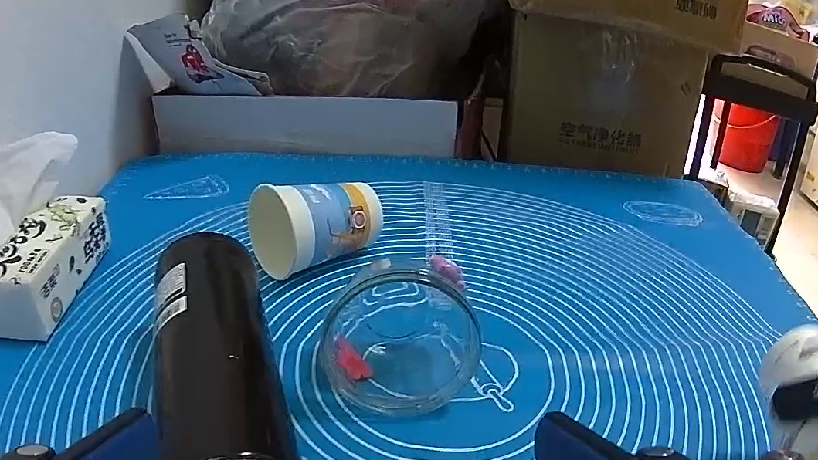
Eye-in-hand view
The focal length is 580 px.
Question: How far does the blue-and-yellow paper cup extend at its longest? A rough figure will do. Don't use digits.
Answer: ten centimetres

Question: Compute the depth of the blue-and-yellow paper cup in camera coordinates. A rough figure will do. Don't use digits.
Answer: forty centimetres

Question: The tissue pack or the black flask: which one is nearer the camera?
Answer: the black flask

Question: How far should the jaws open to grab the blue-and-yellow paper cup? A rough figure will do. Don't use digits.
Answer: six centimetres

